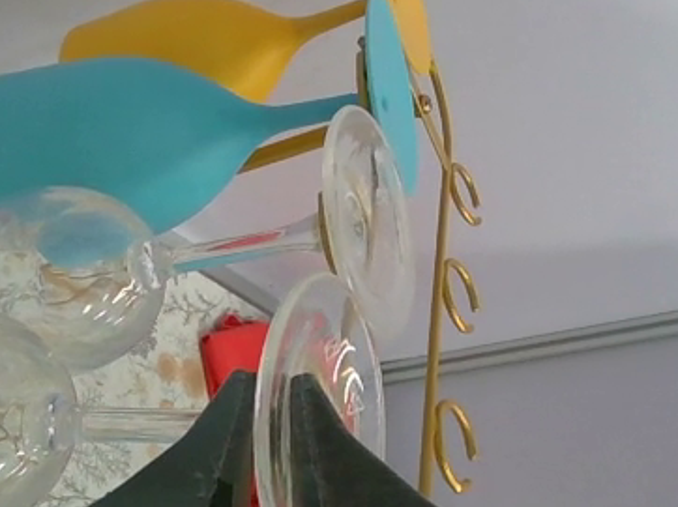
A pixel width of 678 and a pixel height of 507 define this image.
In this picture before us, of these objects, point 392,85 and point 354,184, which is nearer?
point 354,184

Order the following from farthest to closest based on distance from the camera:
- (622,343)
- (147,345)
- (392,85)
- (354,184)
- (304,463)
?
(622,343), (147,345), (392,85), (354,184), (304,463)

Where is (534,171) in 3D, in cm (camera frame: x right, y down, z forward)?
(17.6, -7.4, 67.9)

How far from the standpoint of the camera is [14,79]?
299mm

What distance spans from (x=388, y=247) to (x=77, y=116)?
5.38 inches

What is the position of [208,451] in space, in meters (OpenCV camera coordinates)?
(-0.017, 0.027, 0.095)

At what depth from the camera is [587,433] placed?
102.7 cm

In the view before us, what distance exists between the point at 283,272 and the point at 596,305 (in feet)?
1.428

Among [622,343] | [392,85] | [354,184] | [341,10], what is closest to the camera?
[354,184]

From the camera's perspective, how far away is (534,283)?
0.914 metres

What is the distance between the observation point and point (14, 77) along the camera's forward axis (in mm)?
301

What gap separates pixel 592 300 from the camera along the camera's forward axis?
97.6 cm

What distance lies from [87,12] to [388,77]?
0.283m

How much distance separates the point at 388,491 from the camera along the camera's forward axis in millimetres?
84

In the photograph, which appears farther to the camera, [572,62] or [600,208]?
[600,208]

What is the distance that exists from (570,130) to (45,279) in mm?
495

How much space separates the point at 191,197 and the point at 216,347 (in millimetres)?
447

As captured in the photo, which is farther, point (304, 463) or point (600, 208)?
point (600, 208)

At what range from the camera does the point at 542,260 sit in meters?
0.857

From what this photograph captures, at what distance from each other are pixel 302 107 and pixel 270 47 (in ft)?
0.265

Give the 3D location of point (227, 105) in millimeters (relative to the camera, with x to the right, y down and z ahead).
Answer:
(-45, -58, 289)

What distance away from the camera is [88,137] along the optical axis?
0.281 meters

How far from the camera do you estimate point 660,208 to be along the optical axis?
75.9cm
